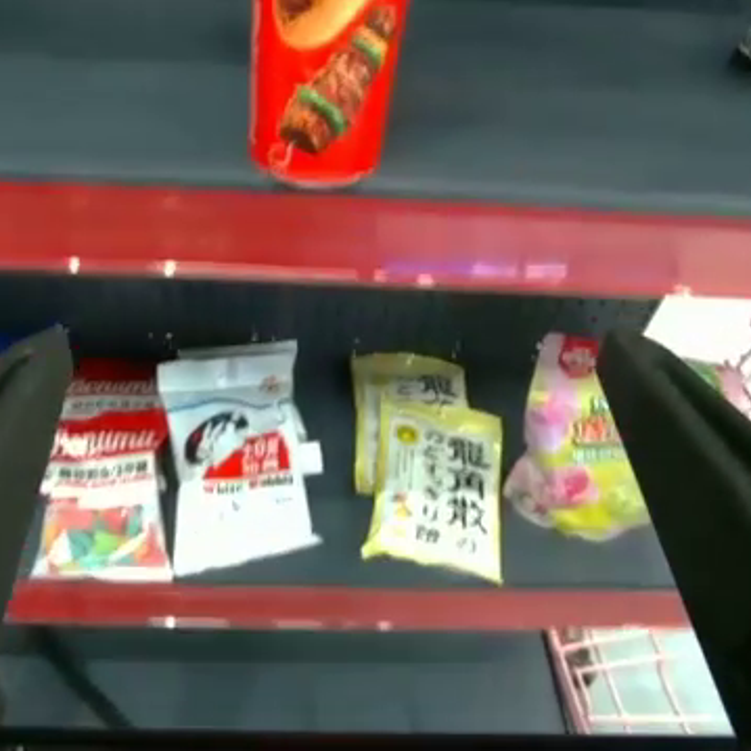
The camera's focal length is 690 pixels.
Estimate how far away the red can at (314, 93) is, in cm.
30.4
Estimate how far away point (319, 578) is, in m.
0.63
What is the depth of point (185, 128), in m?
0.36
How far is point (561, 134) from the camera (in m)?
0.37
